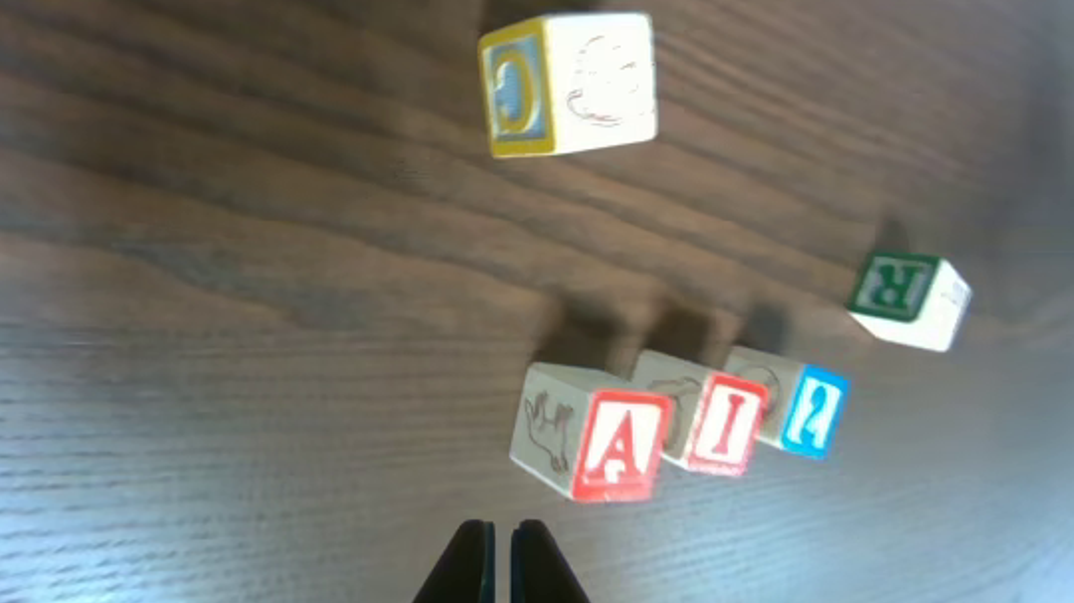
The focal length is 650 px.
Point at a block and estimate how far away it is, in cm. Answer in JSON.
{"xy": [565, 64], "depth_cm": 14.2}
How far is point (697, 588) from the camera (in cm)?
25.6
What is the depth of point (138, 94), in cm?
12.7
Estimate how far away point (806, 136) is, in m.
0.24
